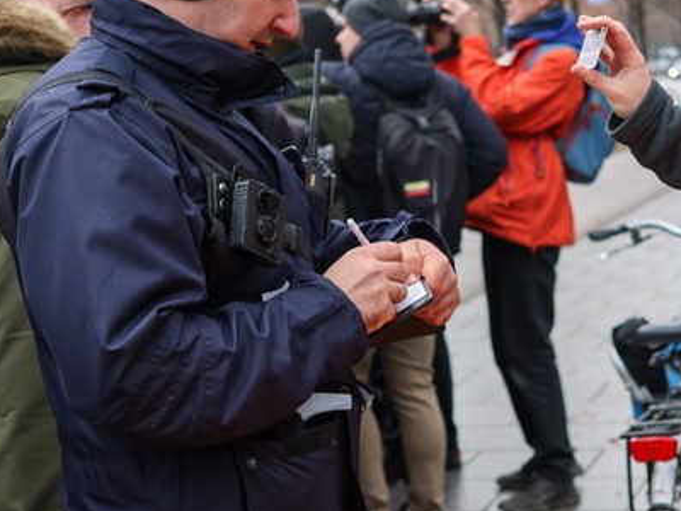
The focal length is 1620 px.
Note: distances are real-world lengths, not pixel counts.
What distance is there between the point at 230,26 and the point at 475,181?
13.0 ft

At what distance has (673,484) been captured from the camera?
474 cm

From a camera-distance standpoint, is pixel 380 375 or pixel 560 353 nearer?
pixel 380 375

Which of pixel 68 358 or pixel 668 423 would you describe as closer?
pixel 68 358

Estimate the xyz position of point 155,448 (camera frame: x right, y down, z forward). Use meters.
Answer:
(-0.28, 0.29, 2.48)

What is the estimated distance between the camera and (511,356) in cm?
673

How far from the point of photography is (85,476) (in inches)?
103

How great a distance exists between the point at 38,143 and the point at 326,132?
3.79 metres

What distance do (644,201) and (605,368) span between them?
32.7ft

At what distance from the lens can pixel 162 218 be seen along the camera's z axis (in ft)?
7.80

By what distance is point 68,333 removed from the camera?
2378mm

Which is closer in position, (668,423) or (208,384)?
(208,384)

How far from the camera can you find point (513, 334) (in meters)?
6.75

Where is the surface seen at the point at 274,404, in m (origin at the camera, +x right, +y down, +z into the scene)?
(-0.09, 0.22, 2.39)

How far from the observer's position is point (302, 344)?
2416mm

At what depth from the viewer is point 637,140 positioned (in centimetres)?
275

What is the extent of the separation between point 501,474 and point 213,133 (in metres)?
5.02

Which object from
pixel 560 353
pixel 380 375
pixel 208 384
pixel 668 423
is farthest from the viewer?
pixel 560 353

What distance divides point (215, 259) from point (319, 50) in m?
0.79

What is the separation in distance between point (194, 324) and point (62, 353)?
200 millimetres

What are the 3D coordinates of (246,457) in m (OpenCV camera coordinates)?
(-0.14, 0.31, 2.49)

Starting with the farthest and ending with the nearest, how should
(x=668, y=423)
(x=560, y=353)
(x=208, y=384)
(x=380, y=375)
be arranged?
(x=560, y=353), (x=380, y=375), (x=668, y=423), (x=208, y=384)

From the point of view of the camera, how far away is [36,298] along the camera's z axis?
2458 millimetres
